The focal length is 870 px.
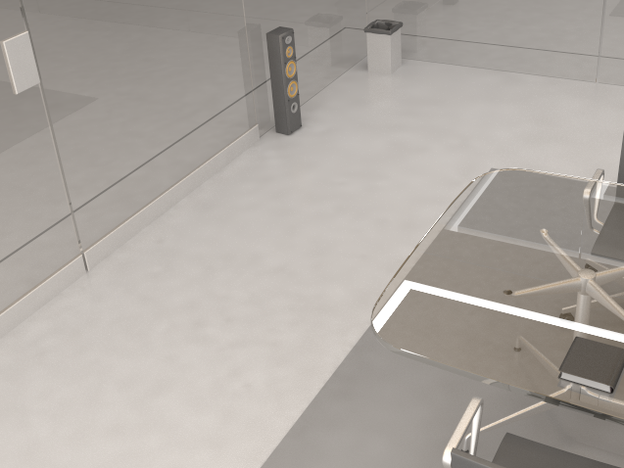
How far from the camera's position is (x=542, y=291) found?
9.75 ft

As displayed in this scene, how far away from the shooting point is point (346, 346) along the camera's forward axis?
3940 millimetres

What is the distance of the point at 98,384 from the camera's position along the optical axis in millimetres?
3842

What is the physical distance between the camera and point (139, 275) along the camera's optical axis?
14.9 ft

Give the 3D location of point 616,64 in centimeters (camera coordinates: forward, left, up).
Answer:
(613, -218, 121)

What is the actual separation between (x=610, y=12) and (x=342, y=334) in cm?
341

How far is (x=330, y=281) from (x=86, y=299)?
1.23m

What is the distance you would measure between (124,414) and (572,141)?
334 cm

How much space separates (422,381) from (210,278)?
1.32 m

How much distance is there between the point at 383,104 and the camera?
20.4 ft

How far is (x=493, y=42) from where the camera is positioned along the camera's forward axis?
6.51 meters

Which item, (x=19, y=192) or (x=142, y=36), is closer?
(x=19, y=192)

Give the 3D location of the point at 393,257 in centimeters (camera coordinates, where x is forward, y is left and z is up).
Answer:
(452, -42, -12)

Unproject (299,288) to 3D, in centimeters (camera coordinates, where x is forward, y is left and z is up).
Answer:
(435, 6, -27)

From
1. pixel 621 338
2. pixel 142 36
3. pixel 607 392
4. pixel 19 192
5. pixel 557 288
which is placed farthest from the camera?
pixel 142 36

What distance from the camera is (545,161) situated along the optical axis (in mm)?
5308

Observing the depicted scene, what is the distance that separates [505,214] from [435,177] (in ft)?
6.00

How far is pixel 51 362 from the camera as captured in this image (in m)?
3.99

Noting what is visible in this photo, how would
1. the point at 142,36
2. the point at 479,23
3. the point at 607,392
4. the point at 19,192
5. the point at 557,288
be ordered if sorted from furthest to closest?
the point at 479,23, the point at 142,36, the point at 19,192, the point at 557,288, the point at 607,392

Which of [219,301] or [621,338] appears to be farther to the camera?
[219,301]

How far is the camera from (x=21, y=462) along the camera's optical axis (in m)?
3.48

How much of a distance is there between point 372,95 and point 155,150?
2050 mm

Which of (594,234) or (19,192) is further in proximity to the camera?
(19,192)
